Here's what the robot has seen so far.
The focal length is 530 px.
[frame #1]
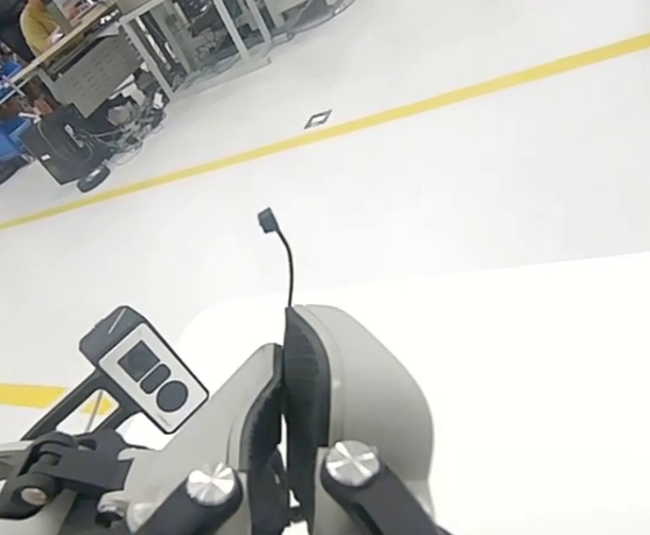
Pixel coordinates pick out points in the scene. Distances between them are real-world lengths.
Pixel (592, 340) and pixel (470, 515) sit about 0.15 m from each other.
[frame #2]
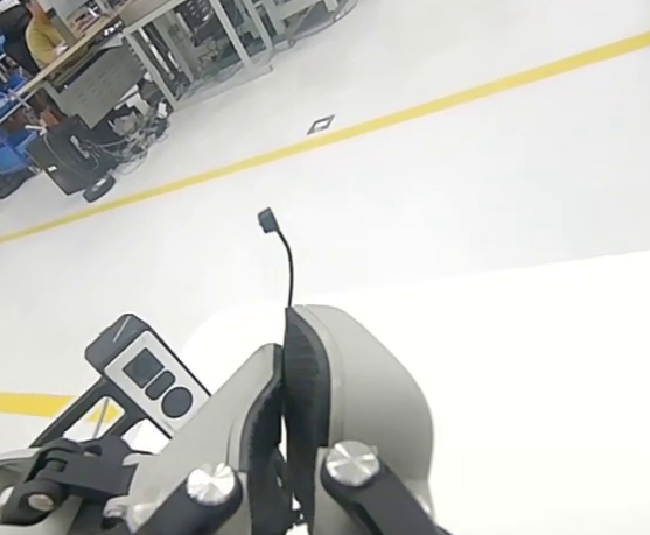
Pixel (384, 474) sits 0.09 m from the camera.
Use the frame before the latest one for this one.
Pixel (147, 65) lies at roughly 3.97 m from the camera.
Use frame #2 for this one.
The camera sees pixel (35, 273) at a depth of 3.01 m.
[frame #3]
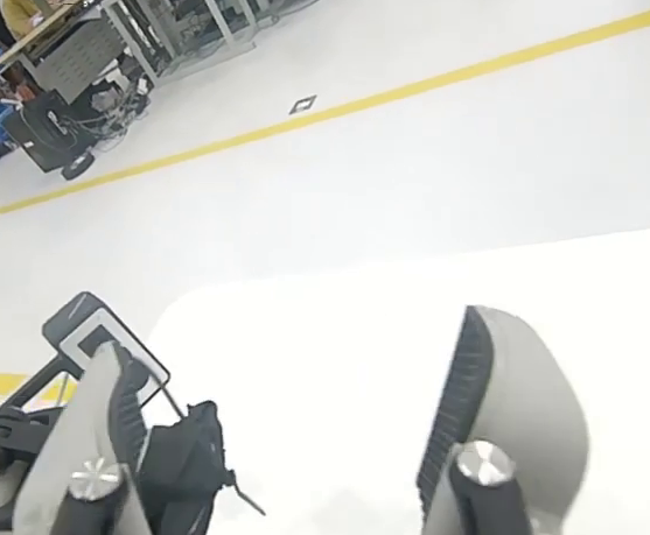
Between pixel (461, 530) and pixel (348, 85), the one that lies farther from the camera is pixel (348, 85).
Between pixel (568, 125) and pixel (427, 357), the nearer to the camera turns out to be pixel (427, 357).
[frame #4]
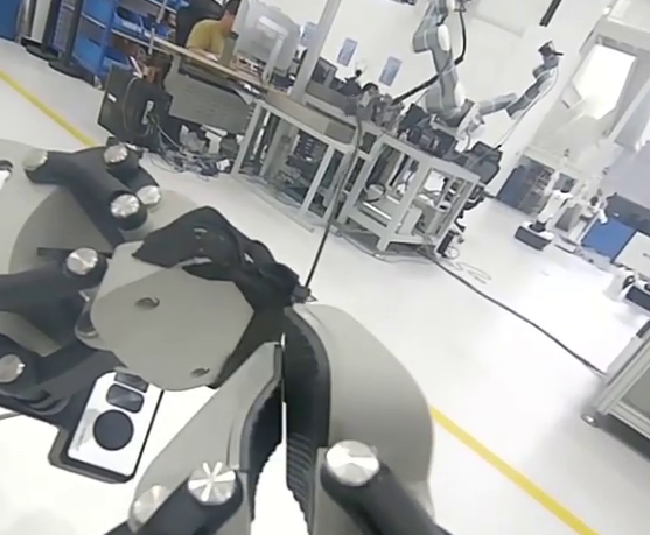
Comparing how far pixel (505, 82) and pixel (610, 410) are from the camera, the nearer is pixel (610, 410).
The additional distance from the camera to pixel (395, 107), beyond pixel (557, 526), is 2.44 m.
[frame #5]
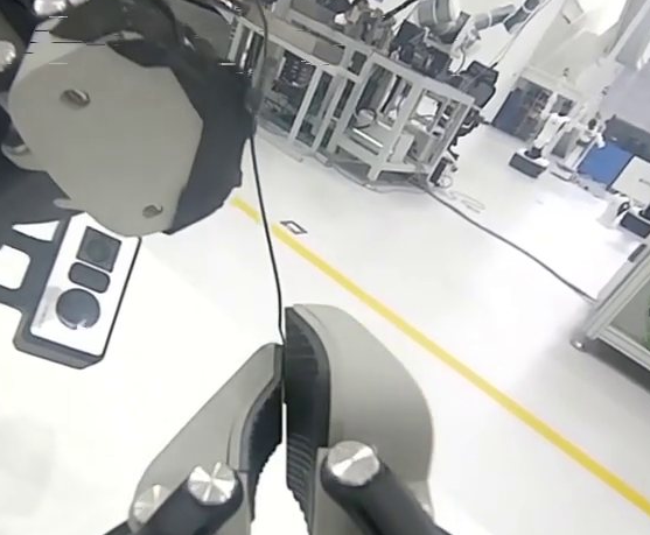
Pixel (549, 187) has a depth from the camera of 6.01 m.
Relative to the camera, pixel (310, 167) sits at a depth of 3.76 m.
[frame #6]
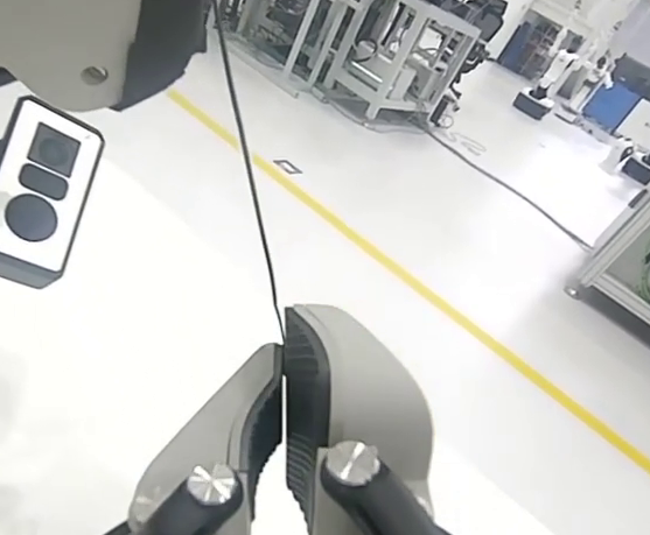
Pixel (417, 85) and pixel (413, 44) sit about 0.61 m from each other.
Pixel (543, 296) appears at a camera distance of 2.85 m.
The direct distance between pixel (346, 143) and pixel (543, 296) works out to 1.48 m.
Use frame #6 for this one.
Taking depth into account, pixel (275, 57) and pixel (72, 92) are 4.21 m apart.
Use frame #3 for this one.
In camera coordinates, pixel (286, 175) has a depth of 2.23 m.
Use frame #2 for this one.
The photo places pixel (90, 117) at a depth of 3.87 m.
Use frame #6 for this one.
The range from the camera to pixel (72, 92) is 0.12 m.
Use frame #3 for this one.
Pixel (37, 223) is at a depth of 3.14 m.
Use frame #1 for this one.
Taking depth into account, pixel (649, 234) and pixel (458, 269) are 0.44 m apart.
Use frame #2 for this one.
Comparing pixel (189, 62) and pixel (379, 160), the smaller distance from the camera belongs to pixel (379, 160).
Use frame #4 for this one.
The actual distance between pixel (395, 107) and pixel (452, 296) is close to 1.54 m.
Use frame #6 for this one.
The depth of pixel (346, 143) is 3.39 m.
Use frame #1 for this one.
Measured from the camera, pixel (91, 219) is 3.06 m away.
